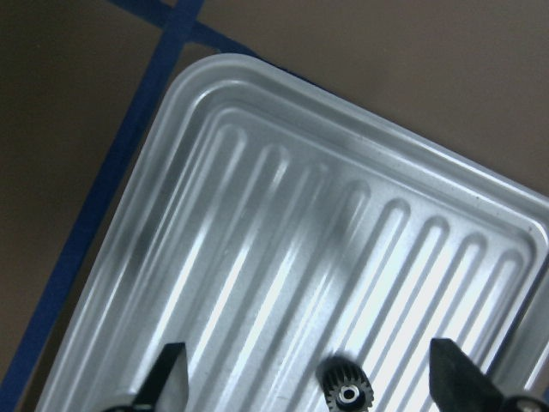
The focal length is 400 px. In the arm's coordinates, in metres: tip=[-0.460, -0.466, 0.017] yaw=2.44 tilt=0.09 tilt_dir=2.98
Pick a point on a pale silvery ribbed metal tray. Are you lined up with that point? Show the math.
Pale silvery ribbed metal tray: at (290, 231)
Going straight down, the gripper lands at: (298, 328)
Error right in the picture ≈ -0.003 m
Error up in the picture ≈ 0.046 m
Picture right, in the arm's axes = (cos(yaw), sin(yaw)) = (cos(2.44), sin(2.44)) = (-0.764, 0.645)
Picture up, in the arm's axes = (-sin(yaw), cos(yaw)) = (-0.645, -0.764)
Move = error right × picture right + error up × picture up = -0.003 × (-0.764, 0.645) + 0.046 × (-0.645, -0.764) = (-0.027, -0.037) m
New position = tip + move = (-0.460, -0.466) + (-0.027, -0.037) = (-0.487, -0.503) m
Distance to move = √((-0.027)² + (-0.037)²) = 0.046 m
Lined up (within 0.02 m)? 0.046 ≥ 0.02, so no
